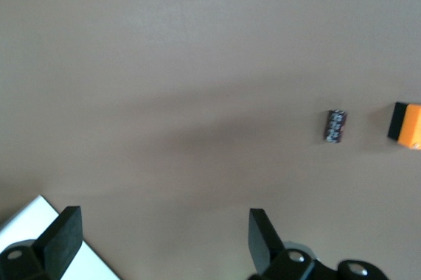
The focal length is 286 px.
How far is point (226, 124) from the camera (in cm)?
57.6
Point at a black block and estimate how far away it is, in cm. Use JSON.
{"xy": [336, 126], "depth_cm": 55.1}
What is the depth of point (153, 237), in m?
0.634
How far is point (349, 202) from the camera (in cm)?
61.3
